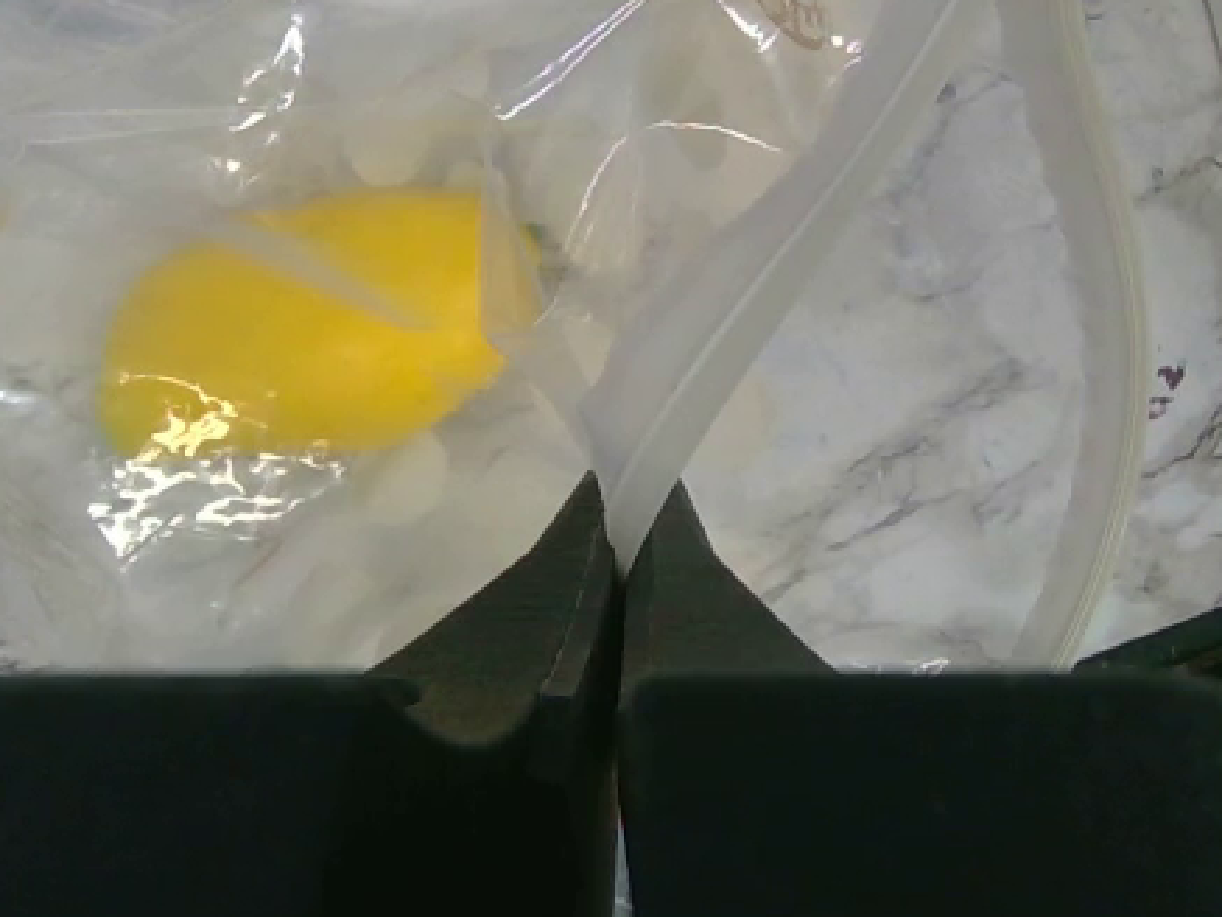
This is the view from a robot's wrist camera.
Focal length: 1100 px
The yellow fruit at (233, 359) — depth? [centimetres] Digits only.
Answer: 27.0
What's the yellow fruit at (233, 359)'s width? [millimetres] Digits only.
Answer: 62
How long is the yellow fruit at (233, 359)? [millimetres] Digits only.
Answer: 96
